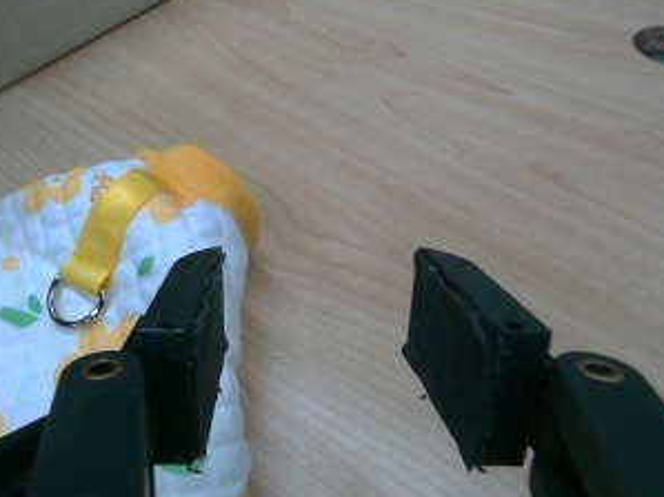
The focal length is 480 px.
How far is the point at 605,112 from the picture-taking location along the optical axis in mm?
292

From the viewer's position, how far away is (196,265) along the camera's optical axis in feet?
0.302

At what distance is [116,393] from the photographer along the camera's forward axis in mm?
60

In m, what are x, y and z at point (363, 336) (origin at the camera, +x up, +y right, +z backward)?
(-0.036, 0.012, -0.200)

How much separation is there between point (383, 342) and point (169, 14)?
0.309 metres

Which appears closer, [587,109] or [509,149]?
[509,149]

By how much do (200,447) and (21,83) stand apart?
1.091 feet

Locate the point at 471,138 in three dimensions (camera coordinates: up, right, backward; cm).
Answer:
(6.0, 7.6, -27.6)

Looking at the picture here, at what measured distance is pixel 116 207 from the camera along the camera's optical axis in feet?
0.513

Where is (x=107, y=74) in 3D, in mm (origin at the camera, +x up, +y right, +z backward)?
(118, -152, -313)

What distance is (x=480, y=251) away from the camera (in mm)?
229

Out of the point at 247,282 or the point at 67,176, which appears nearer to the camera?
the point at 67,176

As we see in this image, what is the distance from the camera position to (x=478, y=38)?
33.8 cm

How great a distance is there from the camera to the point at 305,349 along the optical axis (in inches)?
7.70

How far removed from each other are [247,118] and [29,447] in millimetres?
248

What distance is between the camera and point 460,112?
290mm

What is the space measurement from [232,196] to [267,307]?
5.4 cm

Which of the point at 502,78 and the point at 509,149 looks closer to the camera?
the point at 509,149

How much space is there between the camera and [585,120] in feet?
0.939

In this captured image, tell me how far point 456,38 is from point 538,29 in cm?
5.7

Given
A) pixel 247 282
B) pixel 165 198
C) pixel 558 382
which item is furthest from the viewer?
pixel 247 282

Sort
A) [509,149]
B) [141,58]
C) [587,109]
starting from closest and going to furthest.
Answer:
[509,149] < [587,109] < [141,58]

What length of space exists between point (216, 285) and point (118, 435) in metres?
0.038
